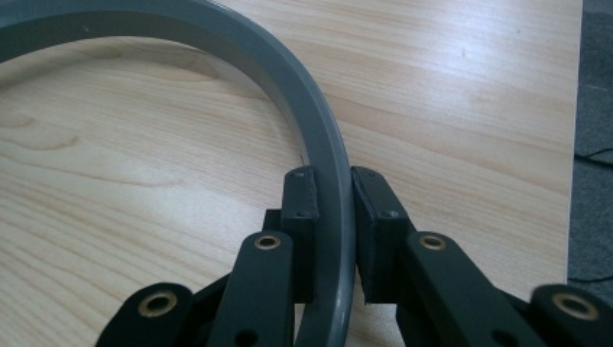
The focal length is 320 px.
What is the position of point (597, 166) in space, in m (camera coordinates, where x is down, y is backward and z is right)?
(-0.017, -0.839, 0.786)

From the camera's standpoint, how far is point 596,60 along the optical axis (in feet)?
3.30

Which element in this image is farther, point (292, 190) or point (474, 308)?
point (292, 190)

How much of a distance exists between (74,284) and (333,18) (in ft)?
0.60

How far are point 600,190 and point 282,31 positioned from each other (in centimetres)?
100.9

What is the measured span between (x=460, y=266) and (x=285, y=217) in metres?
0.04

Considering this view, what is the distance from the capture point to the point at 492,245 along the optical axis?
0.12 m

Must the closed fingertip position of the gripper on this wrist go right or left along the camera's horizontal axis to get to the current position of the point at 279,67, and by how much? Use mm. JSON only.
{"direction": "left", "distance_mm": 19}

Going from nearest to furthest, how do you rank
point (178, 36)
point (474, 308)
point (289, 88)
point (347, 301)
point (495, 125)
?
1. point (474, 308)
2. point (347, 301)
3. point (289, 88)
4. point (495, 125)
5. point (178, 36)

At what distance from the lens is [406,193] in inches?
5.05

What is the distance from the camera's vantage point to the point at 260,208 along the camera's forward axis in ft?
0.42

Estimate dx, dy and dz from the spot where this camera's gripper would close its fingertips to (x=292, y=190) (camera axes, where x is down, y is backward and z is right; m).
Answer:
(-0.002, 0.027, -0.012)

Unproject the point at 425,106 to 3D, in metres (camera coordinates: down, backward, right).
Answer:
(-0.032, -0.149, 0.057)

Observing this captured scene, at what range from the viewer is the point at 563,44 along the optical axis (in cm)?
16.1

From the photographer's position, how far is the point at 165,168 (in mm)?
143

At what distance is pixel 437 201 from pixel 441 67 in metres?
0.08

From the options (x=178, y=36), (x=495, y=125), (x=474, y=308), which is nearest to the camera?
(x=474, y=308)

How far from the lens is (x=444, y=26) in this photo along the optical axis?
0.575 feet

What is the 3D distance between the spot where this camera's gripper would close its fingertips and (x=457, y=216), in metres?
0.05

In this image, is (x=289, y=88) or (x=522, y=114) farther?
(x=522, y=114)

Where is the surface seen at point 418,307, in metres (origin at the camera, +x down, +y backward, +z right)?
(0.028, -0.065, 0.024)

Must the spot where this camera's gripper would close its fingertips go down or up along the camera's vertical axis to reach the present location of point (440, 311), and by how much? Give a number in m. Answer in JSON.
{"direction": "down", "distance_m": 0.017}

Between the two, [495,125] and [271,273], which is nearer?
[271,273]

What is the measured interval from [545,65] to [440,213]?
0.332ft

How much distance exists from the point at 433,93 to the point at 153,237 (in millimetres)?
142

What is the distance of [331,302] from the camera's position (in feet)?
0.26

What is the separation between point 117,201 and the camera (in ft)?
0.45
